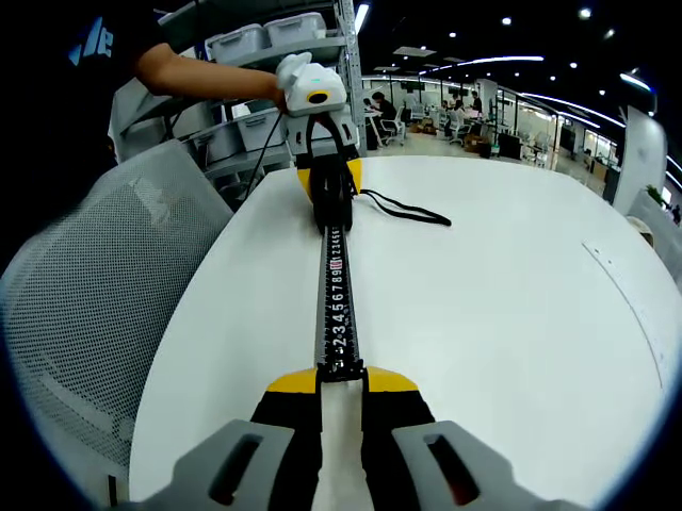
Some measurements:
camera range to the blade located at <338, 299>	0.170 meters
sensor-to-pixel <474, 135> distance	3.493 meters
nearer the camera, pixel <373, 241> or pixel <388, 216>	Pixel <373, 241>
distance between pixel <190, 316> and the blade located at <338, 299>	0.155 meters
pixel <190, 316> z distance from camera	0.185 meters
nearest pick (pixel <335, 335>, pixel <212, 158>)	Pixel <335, 335>
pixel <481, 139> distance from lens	3.406 meters
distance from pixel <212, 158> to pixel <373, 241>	1.389 meters
